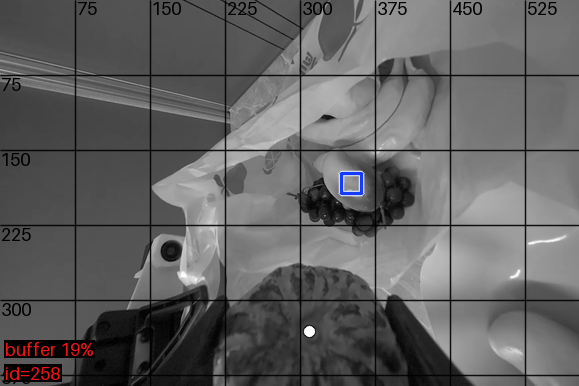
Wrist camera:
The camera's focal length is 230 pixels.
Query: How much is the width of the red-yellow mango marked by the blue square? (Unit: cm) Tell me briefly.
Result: Just about 5.0 centimetres.
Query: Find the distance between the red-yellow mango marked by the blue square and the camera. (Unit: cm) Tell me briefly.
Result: Depth: 25.0 centimetres.
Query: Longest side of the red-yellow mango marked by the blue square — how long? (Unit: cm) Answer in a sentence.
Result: It's 8.0 centimetres long.
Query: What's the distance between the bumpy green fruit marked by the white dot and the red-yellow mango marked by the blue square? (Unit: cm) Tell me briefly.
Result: 19.1 centimetres or so.
